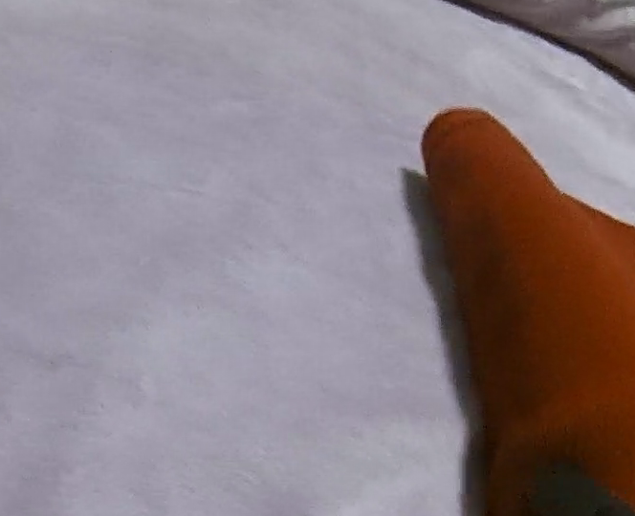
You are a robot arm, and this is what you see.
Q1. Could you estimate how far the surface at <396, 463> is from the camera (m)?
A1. The depth is 0.253 meters.

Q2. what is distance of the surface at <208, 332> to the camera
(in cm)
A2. Somewhere near 26.4 centimeters.

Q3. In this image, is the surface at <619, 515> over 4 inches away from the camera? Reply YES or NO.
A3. YES

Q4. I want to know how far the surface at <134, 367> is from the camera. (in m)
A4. Approximately 0.237 meters.

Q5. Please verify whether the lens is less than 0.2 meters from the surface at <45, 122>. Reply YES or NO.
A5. NO

